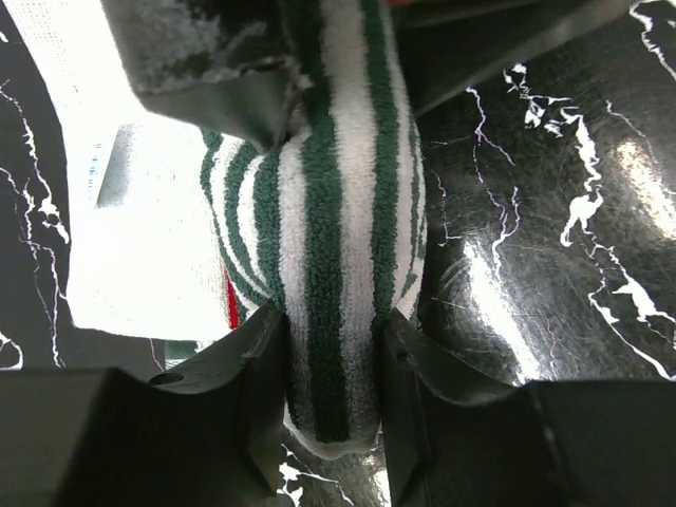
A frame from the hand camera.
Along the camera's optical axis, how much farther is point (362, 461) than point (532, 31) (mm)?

approximately 92 mm

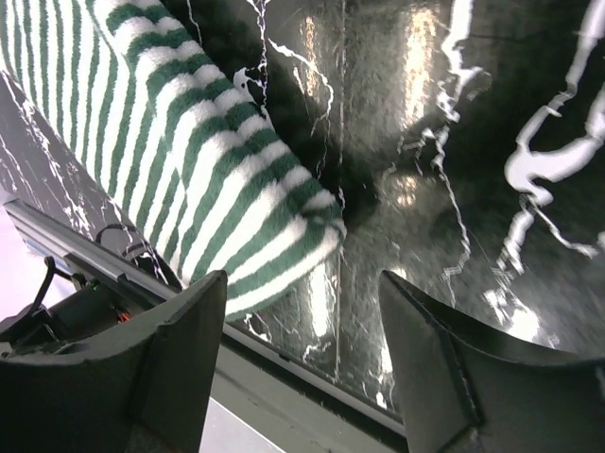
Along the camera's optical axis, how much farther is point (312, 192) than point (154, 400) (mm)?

approximately 90 mm

